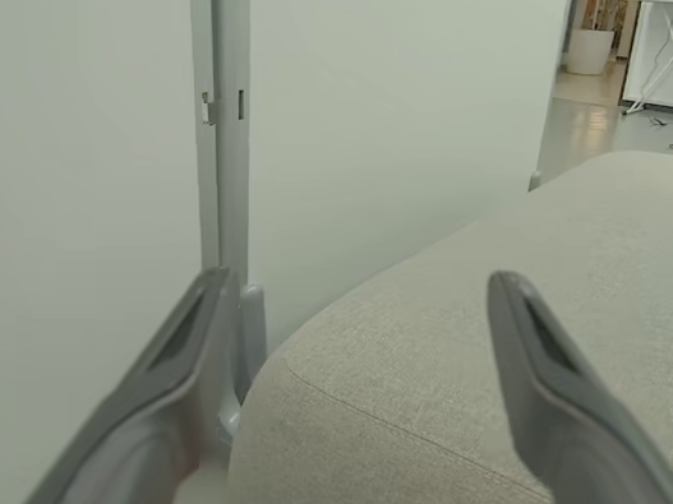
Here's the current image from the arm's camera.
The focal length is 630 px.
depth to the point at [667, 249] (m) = 0.678
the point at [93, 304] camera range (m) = 0.661
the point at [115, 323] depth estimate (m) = 0.690
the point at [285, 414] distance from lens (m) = 0.495
